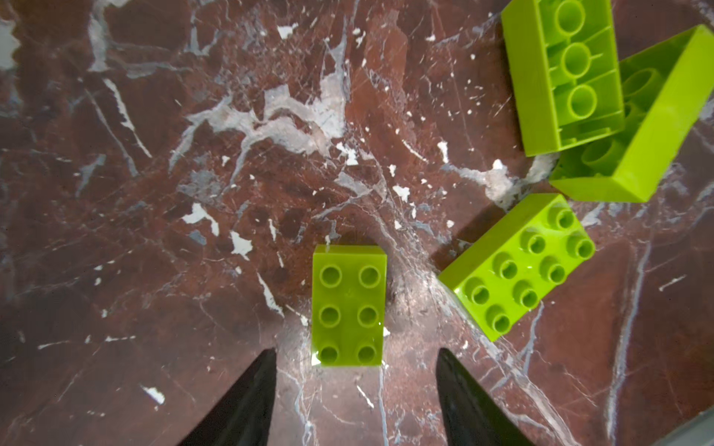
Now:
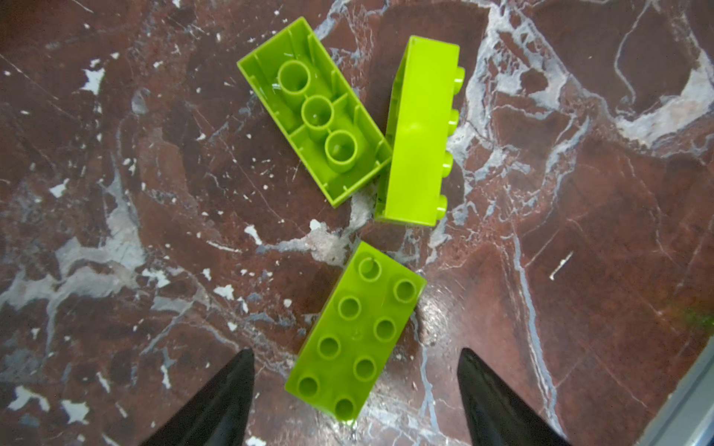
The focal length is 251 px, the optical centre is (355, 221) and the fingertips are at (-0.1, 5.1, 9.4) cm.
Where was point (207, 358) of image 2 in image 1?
[367, 244]
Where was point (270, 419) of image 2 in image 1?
[401, 315]
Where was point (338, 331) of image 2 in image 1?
[517, 261]
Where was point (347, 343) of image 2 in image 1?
[523, 273]
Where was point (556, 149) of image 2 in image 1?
[711, 184]
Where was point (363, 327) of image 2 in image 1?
[540, 265]
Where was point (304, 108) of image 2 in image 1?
[566, 50]
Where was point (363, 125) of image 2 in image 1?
[605, 90]
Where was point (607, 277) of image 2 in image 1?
[702, 306]
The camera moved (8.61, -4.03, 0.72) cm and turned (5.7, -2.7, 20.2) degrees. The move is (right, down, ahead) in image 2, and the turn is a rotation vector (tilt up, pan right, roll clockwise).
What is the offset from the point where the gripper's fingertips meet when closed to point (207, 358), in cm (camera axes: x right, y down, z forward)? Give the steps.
In image 1: (367, 244)
Lens distortion: small
With the camera's turn undone = (367, 244) rotated by (-5.7, 2.7, -20.2) degrees = (391, 261)
Disparity in x = 391 - 207 = 184 px
Pixels from centre = 391 - 355 = 36 px
Depth = (focal length * move right - pixels from centre * move ahead) / disparity = (251 * 8.61 - 36 * 0.72) / 184 = (2161.11 - 25.92) / 184 = 2135.19 / 184 = 11.6 cm
Right of the camera: about -6.9 cm
Down from the camera: about 5.9 cm
From the fingertips = (right, down, depth) - fingertips = (-6.9, 5.9, 11.6) - (-0.1, 5.1, 9.4) = (-6.8, 0.8, 2.2) cm
Between the fingers? no
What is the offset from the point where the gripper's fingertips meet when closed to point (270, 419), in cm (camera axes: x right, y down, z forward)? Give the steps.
In image 1: (401, 315)
Lens distortion: small
With the camera's turn undone = (401, 315) rotated by (-5.7, 2.7, -20.2) degrees = (451, 320)
Disparity in x = 451 - 270 = 181 px
Pixels from centre = 451 - 355 = 96 px
Depth = (focal length * move right - pixels from centre * move ahead) / disparity = (251 * 8.61 - 96 * 0.72) / 181 = (2161.11 - 69.12) / 181 = 2091.99 / 181 = 11.6 cm
Right of the camera: about -3.9 cm
Down from the camera: about 8.6 cm
From the fingertips = (right, down, depth) - fingertips = (-3.9, 8.6, 11.6) - (-0.1, 5.1, 9.4) = (-3.8, 3.5, 2.2) cm
Between the fingers? no
